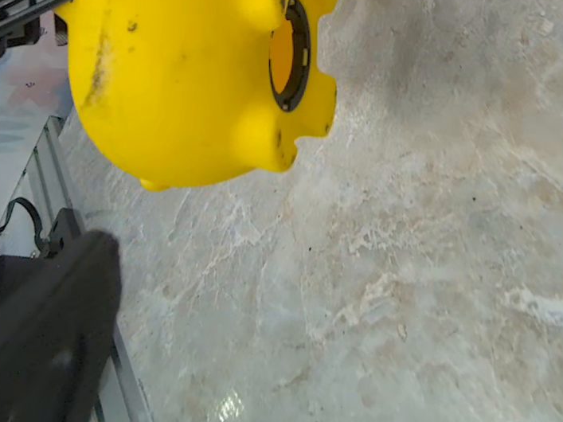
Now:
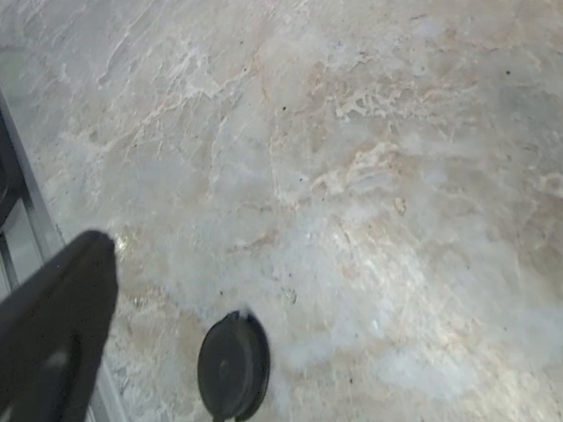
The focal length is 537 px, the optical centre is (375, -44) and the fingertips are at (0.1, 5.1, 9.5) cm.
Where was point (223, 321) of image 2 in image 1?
out of view
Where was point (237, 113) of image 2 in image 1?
[274, 257]
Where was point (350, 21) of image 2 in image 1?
[355, 164]
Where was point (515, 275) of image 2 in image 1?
[493, 389]
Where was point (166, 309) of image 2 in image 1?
out of view
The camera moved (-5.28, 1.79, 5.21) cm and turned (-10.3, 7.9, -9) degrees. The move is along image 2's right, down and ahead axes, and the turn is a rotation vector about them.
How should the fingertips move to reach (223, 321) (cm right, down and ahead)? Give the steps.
Same point in image 1: out of view, so can't triangulate
Estimated depth ≈ 22.5 cm
Right of the camera ≈ -6.3 cm
Down from the camera ≈ 14.3 cm
From the fingertips = (right, down, depth) - fingertips = (-6.3, 14.3, 22.5) - (0.1, 5.1, 9.5) = (-6.4, 9.2, 13.0) cm
Between the fingers? no
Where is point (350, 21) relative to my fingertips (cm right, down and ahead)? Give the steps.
Same point in image 1: (355, 164)
Lens distortion: small
Without the rotation = (355, 164) rotated by (10.3, -7.9, 9) degrees = (259, 51)
Parallax in x = 259 - 350 = -91 px
Pixels from centre = 259 - 375 = -116 px
Depth = (focal length · move right - pixels from centre · move ahead) / parallax = (537 · (-5.28) - (-116) · 5.21) / (-91) = (-2835.36 - (-604.36)) / (-91) = -2231 / (-91) = 24.5 cm
Right of the camera ≈ -1.1 cm
Down from the camera ≈ 2.8 cm
From the fingertips = (right, down, depth) - fingertips = (-1.1, 2.8, 24.5) - (0.1, 5.1, 9.5) = (-1.2, -2.3, 15.0) cm
Between the fingers? no
